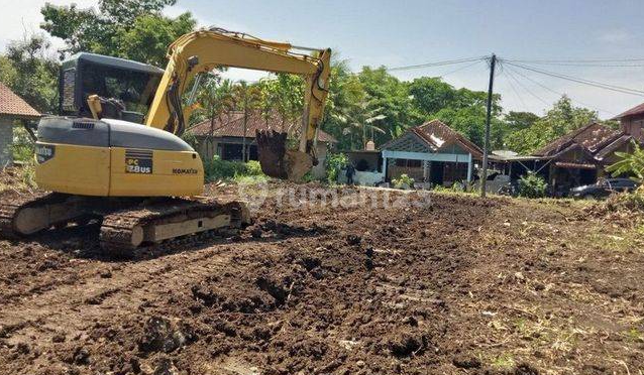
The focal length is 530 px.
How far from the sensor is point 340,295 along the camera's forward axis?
19.8ft

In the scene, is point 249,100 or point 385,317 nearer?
point 385,317

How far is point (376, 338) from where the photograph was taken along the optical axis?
4710 mm

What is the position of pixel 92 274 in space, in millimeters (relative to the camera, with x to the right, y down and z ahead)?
(-2671, 1017, 6191)

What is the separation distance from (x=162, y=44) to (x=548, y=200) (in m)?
20.4

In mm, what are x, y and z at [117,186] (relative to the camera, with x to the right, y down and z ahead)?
(-2803, -6, 7310)

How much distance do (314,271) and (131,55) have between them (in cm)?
2460

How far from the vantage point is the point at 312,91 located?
10.5 meters

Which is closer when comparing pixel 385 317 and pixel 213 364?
pixel 213 364

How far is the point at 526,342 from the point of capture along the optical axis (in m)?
4.89

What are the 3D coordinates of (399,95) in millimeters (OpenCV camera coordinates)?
(7339, -8761, 50028)

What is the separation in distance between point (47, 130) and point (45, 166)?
19.8 inches

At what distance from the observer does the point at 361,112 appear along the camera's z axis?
138 ft

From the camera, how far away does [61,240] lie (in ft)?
25.9

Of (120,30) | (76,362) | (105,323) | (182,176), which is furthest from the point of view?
(120,30)

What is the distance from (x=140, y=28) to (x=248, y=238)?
2257 cm

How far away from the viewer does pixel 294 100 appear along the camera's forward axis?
28671 millimetres

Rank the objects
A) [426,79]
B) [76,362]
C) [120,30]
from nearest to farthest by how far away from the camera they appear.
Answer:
[76,362]
[120,30]
[426,79]

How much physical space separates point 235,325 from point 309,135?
6.05 m

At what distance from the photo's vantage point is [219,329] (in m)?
4.74

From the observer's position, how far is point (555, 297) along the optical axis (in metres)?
6.51

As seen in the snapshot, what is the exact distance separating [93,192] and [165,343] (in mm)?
3744

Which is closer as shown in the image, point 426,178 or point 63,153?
point 63,153
